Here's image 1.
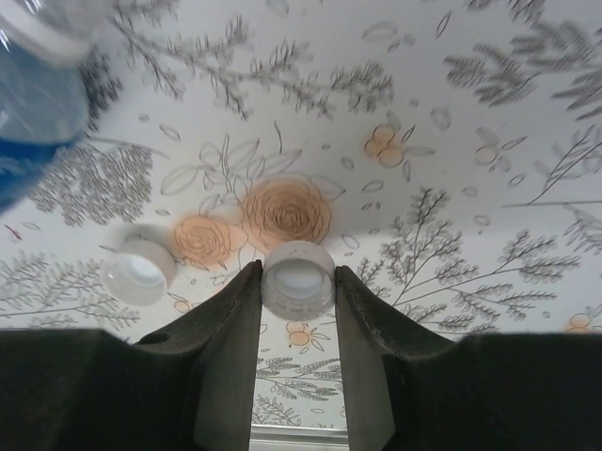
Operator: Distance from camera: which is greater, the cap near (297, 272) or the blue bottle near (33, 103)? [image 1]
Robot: cap
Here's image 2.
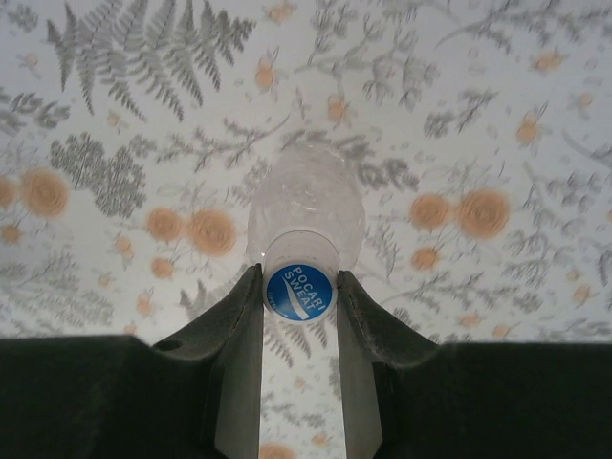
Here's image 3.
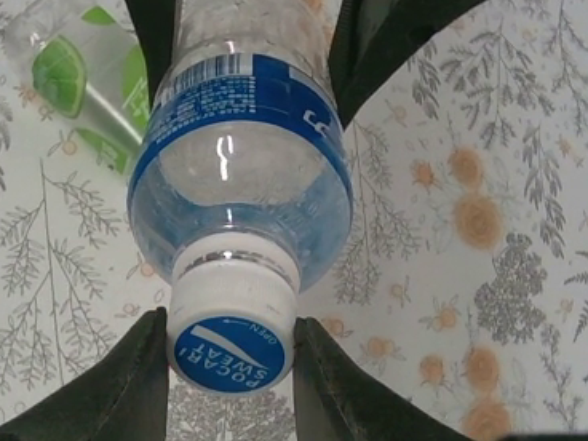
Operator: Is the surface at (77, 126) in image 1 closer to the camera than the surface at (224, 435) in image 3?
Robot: Yes.
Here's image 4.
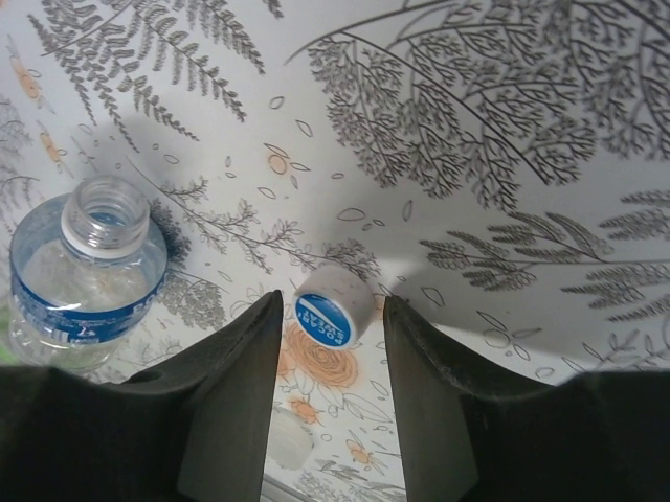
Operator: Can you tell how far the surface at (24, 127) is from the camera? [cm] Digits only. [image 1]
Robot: 10.5
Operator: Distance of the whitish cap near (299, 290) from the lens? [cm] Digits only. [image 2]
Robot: 13.2
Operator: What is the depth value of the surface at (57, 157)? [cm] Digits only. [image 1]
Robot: 12.0
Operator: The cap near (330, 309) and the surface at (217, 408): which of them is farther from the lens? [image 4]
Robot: cap near (330, 309)
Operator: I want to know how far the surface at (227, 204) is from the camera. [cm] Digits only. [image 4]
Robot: 17.0
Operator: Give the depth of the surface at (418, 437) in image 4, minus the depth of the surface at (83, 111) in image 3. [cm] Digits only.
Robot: -25.0
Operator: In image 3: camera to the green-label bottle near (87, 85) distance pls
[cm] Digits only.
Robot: 33.3
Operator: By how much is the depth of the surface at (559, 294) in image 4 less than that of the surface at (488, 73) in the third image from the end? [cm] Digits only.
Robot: 14.9
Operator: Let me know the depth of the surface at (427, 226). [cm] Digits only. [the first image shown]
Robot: 16.1
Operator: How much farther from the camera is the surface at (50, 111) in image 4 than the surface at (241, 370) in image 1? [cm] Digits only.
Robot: 11.7
